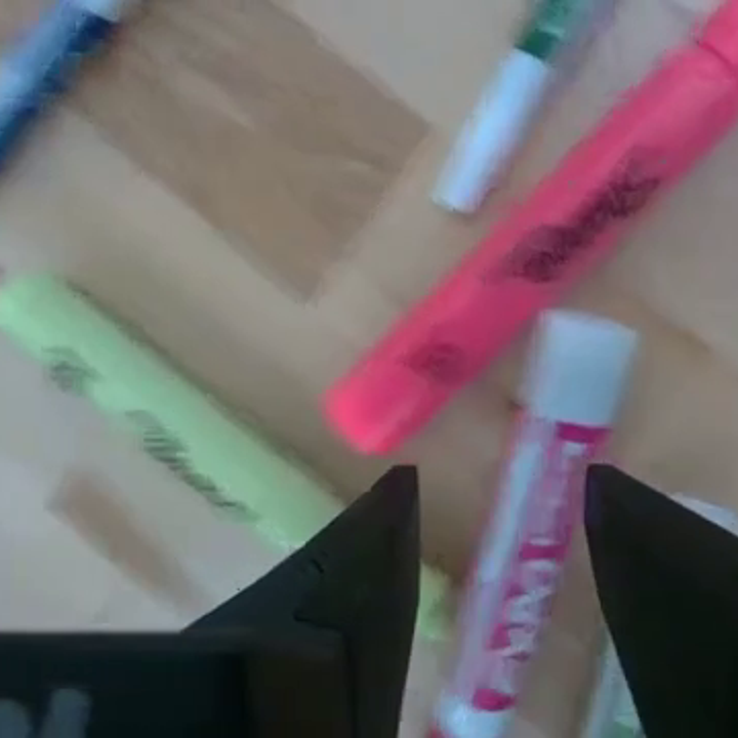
Input: Would lifting the pink highlighter at <579, 206> straight up in the picture leave it on the left side of the image?
Output: no
Input: Counting pixel columns from the left edge, does the pink highlighter at <579, 206> come before the middle column?
Output: no
Input: To tow the lime highlighter at <160, 435> farther from the white cap at <579, 370>, which way should the robot drag it, right or left?
Output: left
Input: To get rid of the white cap at <579, 370> with a single half-width crop, which side should I cut away, left or right?
Output: right
